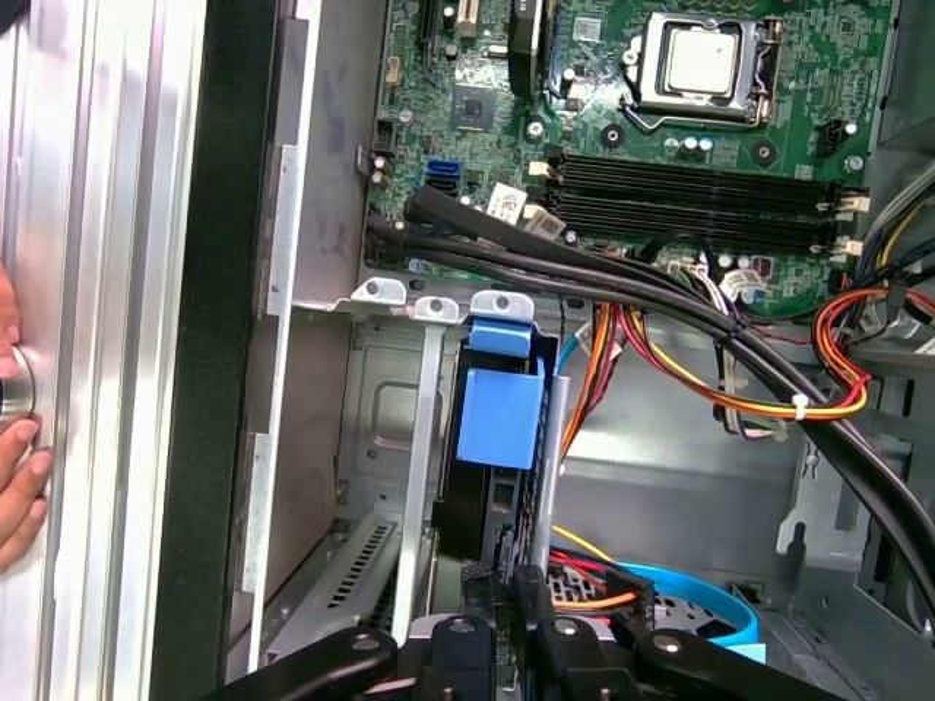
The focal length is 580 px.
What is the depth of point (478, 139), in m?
0.294
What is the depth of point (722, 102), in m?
0.281
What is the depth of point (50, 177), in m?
0.329
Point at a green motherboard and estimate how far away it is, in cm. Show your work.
Position in the image: (449, 105)
Edge pixels: (377, 108), (874, 108)
Apparent span = 874 - 377 = 497 px
Real span ≈ 24.8 cm
Depth = focal length × real span / apparent span = 580 × 24.8 / 497 = 28.9 cm
